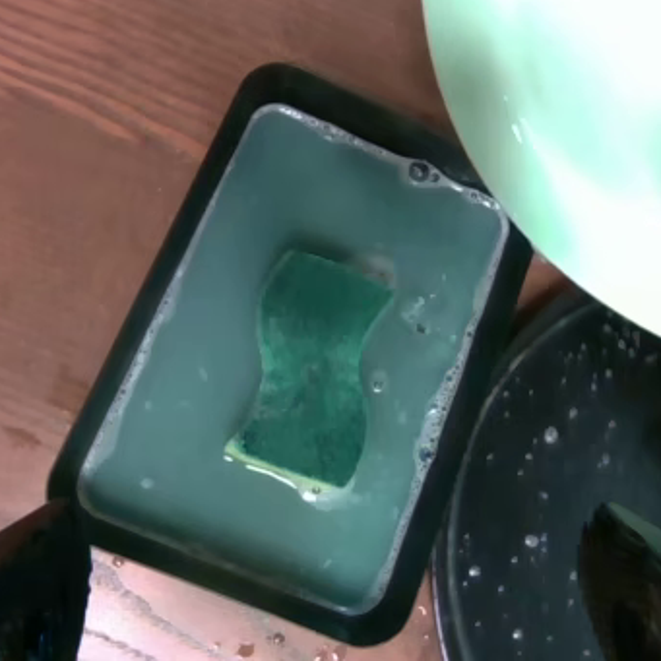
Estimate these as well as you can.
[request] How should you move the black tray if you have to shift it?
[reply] Slowly and level, to avoid spilling
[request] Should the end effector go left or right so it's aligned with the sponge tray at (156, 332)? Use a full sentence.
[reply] In the photo, the sponge tray at (156, 332) is found to the left of the gripper.
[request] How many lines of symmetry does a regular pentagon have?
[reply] Five
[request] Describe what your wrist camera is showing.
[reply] A green sponge sits in a black tray of cloudy, soapy water on a wooden surface, with a pale green dish and a wet black round item beside it.
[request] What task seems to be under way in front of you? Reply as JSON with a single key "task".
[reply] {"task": "washing dishes"}
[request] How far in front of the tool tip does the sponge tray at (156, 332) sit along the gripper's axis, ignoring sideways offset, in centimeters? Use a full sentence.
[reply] Ignoring sideways offset, the sponge tray at (156, 332) is ahead of the fingertips along the gripper's pointing direction by 23.7 cm.
